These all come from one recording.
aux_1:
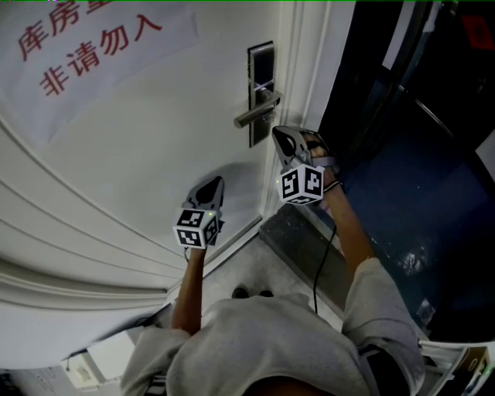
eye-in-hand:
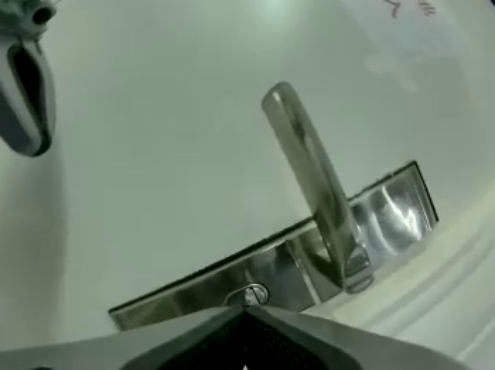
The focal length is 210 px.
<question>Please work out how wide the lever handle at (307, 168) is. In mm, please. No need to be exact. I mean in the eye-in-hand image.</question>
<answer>22 mm</answer>
